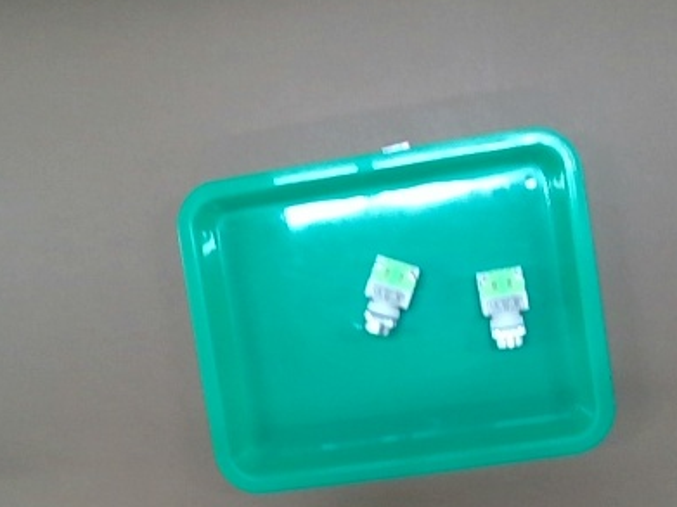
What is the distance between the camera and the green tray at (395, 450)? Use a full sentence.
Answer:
Along the camera's viewing axis, the green tray at (395, 450) is 56.4 cm out.
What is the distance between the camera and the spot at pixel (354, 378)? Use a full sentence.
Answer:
Along the camera's viewing axis, the spot at pixel (354, 378) is 57.9 cm out.
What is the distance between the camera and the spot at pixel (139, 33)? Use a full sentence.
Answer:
Along the camera's viewing axis, the spot at pixel (139, 33) is 60.2 cm out.
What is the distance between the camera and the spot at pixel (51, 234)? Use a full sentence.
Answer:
Along the camera's viewing axis, the spot at pixel (51, 234) is 61.9 cm out.
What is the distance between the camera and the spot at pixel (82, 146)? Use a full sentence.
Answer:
Along the camera's viewing axis, the spot at pixel (82, 146) is 61.3 cm out.
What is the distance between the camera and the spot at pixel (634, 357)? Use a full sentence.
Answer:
Along the camera's viewing axis, the spot at pixel (634, 357) is 54.4 cm out.
